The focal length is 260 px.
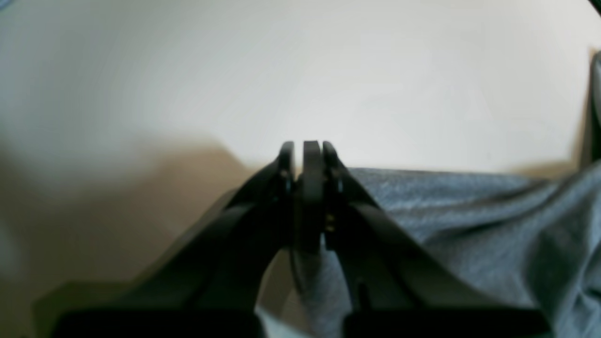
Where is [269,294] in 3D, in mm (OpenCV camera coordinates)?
(-20, 69, 142)

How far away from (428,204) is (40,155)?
233 mm

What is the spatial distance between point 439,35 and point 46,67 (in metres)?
0.281

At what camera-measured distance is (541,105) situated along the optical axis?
0.217m

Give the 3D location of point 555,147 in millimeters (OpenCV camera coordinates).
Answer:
(208, -20, 209)

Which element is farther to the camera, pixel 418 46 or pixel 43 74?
pixel 418 46

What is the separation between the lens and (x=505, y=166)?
0.640ft

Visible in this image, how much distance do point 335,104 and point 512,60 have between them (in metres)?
0.175

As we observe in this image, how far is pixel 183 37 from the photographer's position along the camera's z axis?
6.70 inches

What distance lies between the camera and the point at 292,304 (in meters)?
0.141

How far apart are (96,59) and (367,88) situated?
0.179 metres

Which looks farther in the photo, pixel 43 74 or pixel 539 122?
pixel 539 122

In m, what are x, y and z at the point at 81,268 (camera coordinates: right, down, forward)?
(-0.119, 0.051, 0.133)

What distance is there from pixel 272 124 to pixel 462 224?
5.54 inches

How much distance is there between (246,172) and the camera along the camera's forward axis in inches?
6.28

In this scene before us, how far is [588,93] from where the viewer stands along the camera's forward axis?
0.765ft

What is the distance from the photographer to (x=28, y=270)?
129mm

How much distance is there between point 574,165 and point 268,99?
0.256 m

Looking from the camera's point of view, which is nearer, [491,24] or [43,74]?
[43,74]

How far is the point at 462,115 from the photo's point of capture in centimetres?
19.8

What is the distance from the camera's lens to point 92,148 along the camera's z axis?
147 mm
